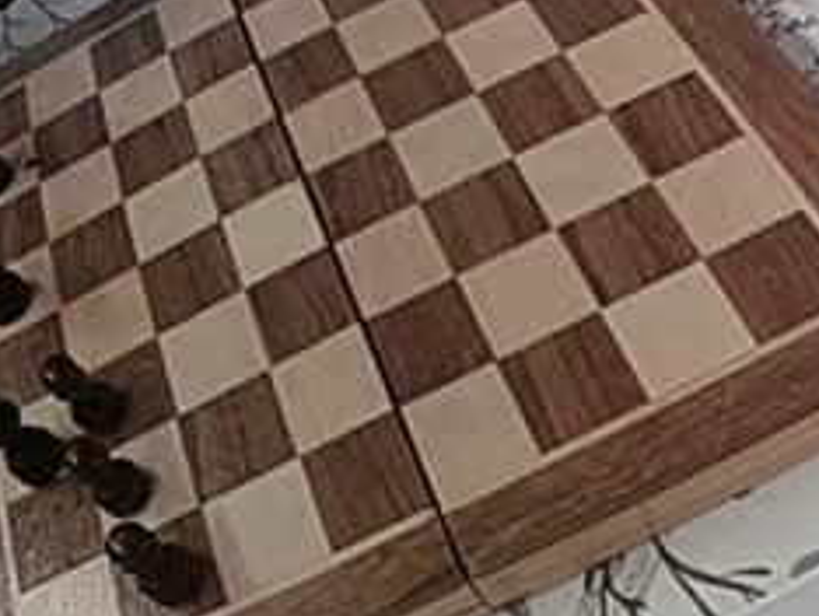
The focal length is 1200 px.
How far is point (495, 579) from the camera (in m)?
0.276
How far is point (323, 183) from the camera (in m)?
0.357
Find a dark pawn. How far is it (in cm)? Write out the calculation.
Pixel: (169, 568)
Edge pixels: (105, 542), (202, 591)
Size in pixels = √((202 − 105)² + (591 − 542)²) = 109 px
Physical size ≈ 2.8 cm
Depth = focal length × physical size ÷ size in pixels = 1200 × 2.8 ÷ 109 = 30.8 cm
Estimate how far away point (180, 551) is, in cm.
29.8
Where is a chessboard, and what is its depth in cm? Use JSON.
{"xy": [463, 250], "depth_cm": 32.7}
